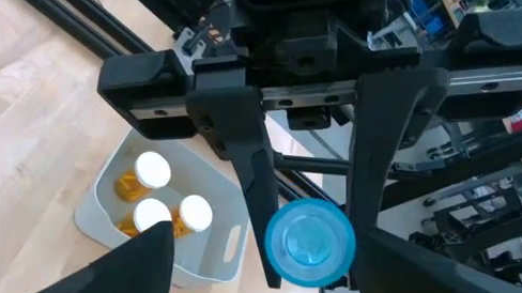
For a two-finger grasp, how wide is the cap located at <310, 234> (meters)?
It's about 0.026 meters across.
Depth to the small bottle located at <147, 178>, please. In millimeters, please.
Roughly 396 millimeters from the viewpoint.
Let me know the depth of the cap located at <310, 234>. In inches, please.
Somewhere near 4.1 inches.
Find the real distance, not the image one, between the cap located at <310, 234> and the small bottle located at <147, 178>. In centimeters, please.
Roughly 31.7 centimeters in a straight line.
